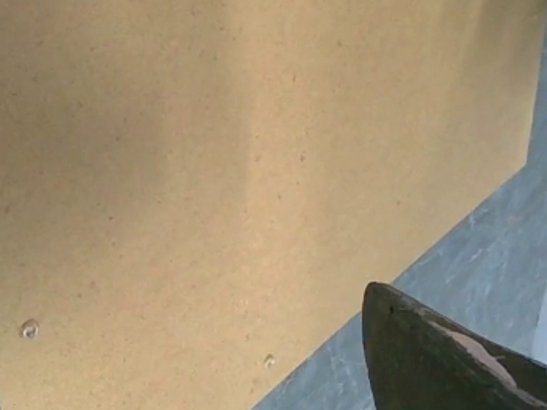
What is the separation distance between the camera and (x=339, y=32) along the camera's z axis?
22.0 centimetres

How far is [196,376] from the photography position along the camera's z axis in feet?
0.706

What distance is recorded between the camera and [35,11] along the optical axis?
0.137 m

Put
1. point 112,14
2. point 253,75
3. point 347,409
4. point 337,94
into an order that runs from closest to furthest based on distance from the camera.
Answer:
point 112,14
point 253,75
point 337,94
point 347,409

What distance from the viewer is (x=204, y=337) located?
21.2 cm

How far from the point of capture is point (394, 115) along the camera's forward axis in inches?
10.49

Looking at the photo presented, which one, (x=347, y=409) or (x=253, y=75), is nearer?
(x=253, y=75)

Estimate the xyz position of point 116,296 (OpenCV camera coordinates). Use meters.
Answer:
(-0.043, 0.025, 0.178)

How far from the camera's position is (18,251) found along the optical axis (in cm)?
15.1

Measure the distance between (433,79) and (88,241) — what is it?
16.9cm

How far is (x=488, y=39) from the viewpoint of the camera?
1.012 feet

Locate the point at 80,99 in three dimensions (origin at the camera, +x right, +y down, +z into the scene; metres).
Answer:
(-0.045, -0.025, 0.153)

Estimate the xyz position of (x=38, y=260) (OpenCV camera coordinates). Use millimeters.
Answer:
(-57, 13, 156)

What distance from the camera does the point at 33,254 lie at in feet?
0.508

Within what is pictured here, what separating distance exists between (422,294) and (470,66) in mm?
114

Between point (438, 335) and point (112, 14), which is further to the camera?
point (112, 14)

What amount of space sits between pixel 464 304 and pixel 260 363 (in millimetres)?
191

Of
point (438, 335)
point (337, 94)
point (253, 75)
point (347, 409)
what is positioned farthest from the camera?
point (347, 409)

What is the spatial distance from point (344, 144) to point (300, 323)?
6.8 centimetres

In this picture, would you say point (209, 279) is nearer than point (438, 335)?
No

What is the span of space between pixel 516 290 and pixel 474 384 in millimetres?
396

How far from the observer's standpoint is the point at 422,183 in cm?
30.6

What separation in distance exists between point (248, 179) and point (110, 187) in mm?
51
